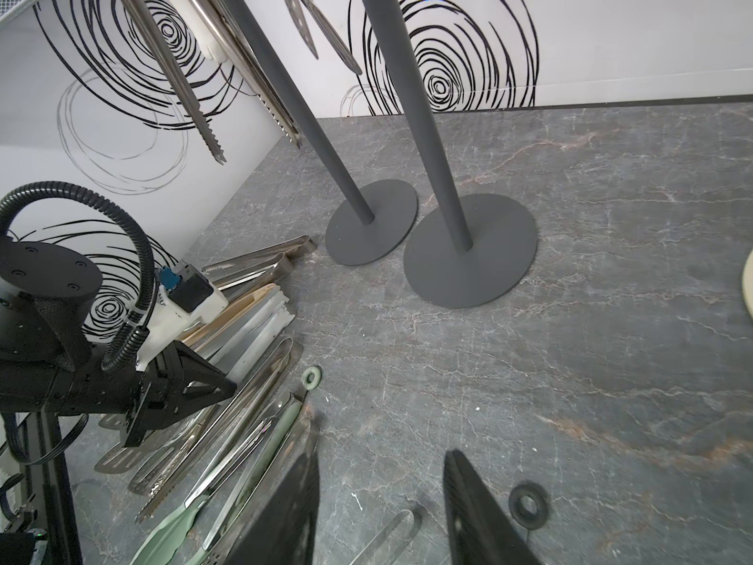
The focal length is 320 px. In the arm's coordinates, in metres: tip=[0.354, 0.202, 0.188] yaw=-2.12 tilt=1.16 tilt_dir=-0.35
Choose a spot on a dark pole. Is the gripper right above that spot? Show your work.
Dark pole: at (387, 36)
Going straight down, the gripper lands at: (488, 514)
Error right in the picture ~ 0.019 m, ignoring height (the point only appears left of the landing spot because of the viewpoint)
Error up in the picture ~ 0.207 m
Picture right, in the arm's axes = (cos(yaw), sin(yaw)) = (cos(-2.12), sin(-2.12)) = (-0.522, -0.853)
Picture up, in the arm's axes = (-sin(yaw), cos(yaw)) = (0.853, -0.522)
Move = error right * picture right + error up * picture up = 0.019 * (-0.522, -0.853) + 0.207 * (0.853, -0.522) = (0.167, -0.124) m
Goal = tip + move = (0.354, 0.202) + (0.167, -0.124) = (0.521, 0.078) m
Distance to move = sqrt(0.167**2 + (-0.124)**2) = 0.208 m
Lined up (within 0.02 m)? 0.208 >= 0.02, so no
